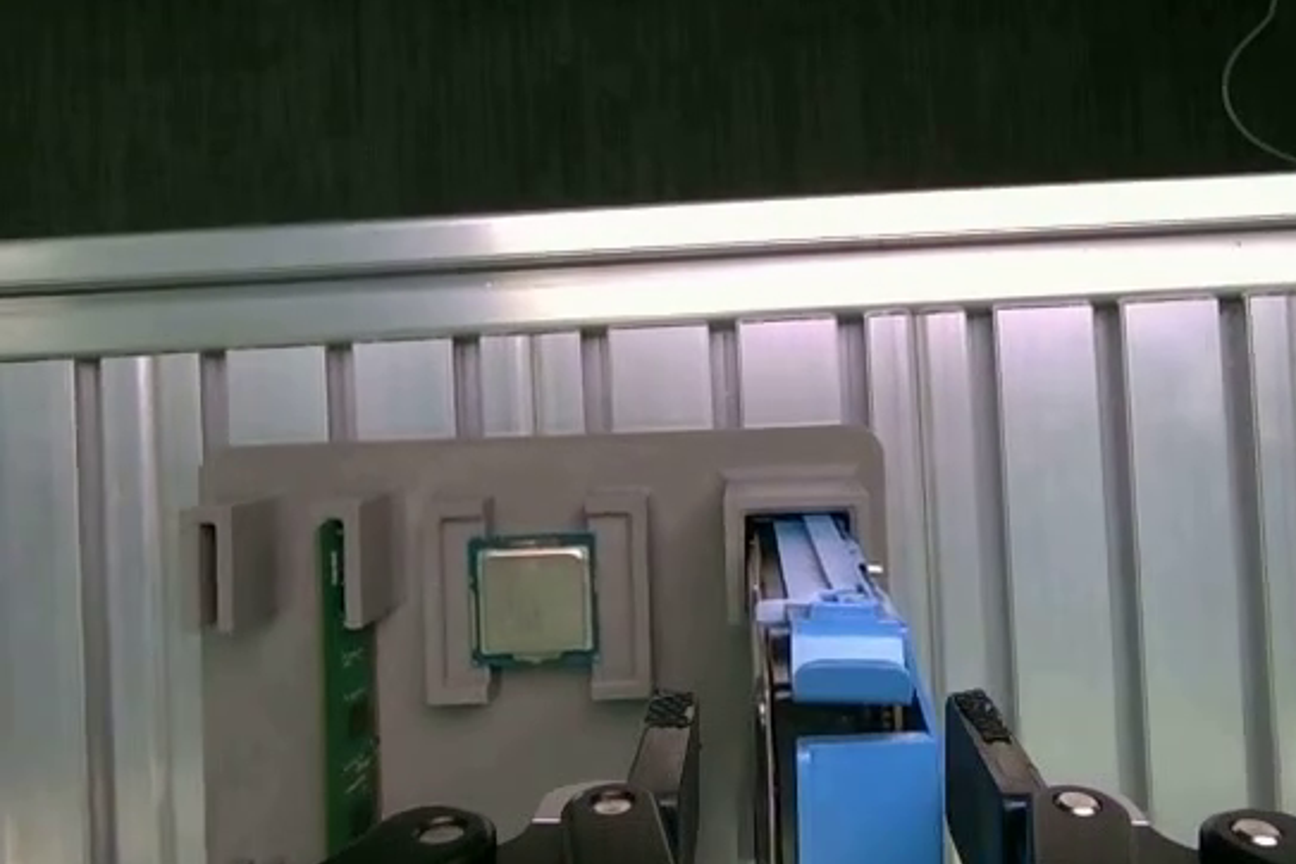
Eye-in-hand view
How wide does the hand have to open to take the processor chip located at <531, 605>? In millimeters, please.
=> about 35 millimeters
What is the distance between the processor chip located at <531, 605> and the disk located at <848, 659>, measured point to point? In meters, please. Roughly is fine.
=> about 0.16 meters
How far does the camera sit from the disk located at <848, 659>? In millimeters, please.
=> about 136 millimeters
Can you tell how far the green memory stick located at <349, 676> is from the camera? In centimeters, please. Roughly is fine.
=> about 27 centimeters
